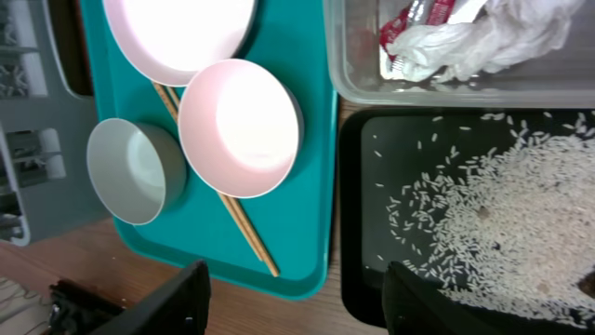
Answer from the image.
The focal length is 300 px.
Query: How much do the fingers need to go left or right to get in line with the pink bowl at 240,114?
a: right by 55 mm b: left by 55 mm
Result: b
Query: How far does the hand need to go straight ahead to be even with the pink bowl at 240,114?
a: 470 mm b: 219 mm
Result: b
